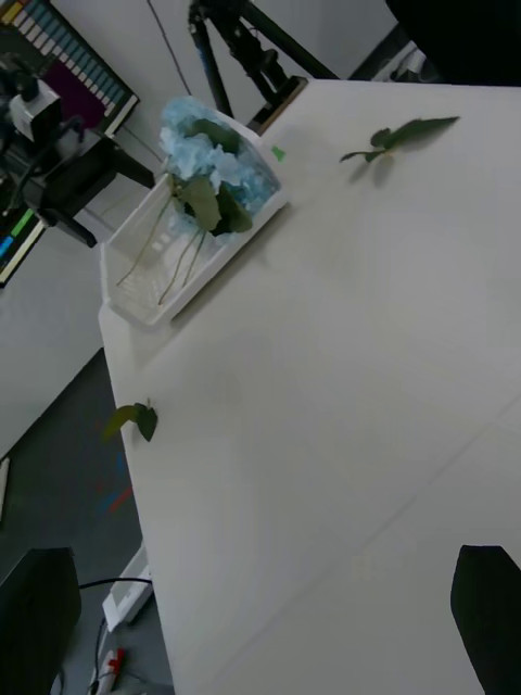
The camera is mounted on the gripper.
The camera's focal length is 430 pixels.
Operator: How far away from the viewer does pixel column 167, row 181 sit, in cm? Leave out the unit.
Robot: 87.1
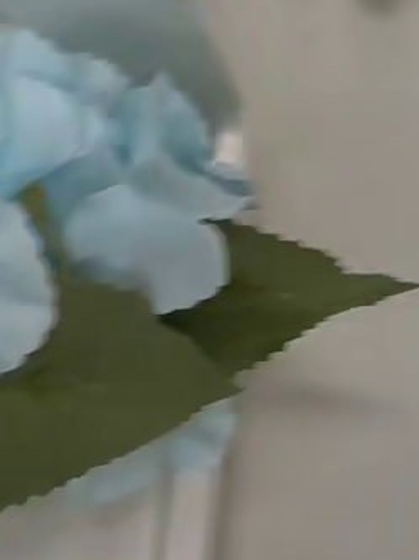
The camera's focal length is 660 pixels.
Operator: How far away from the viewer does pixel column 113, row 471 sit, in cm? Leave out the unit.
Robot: 23.3
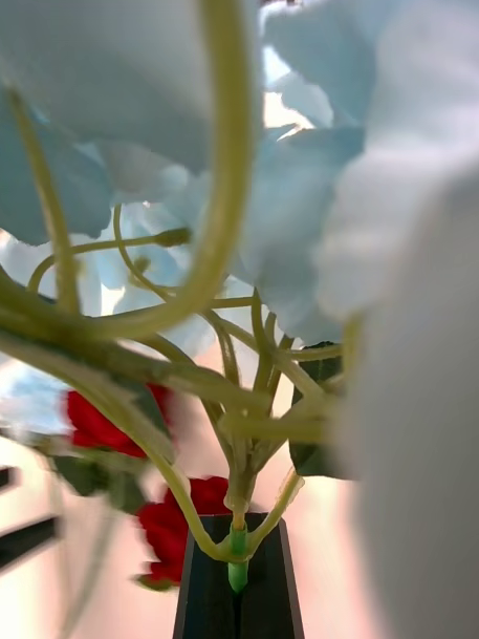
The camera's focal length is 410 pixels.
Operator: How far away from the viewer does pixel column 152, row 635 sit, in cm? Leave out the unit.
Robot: 35.7
